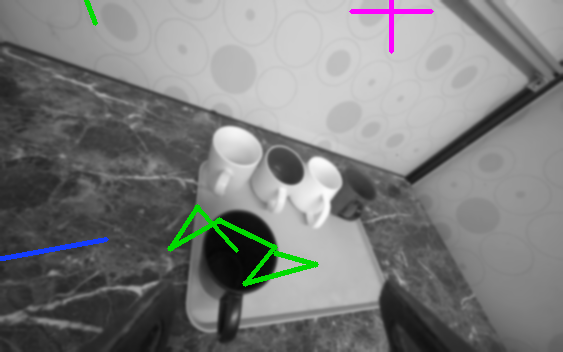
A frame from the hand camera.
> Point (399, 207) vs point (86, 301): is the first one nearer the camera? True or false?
False
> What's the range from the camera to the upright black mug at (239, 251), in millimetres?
Roughly 305 millimeters
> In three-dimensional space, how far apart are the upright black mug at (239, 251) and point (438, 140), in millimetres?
Roughly 767 millimeters
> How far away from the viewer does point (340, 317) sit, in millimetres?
Roughly 350 millimeters
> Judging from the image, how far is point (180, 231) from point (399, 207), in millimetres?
Roughly 623 millimeters
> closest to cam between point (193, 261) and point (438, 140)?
Point (193, 261)
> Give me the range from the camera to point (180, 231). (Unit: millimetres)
Roughly 311 millimeters
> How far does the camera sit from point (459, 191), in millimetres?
Roughly 703 millimeters
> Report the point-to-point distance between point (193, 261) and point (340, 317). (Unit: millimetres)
Roughly 260 millimeters
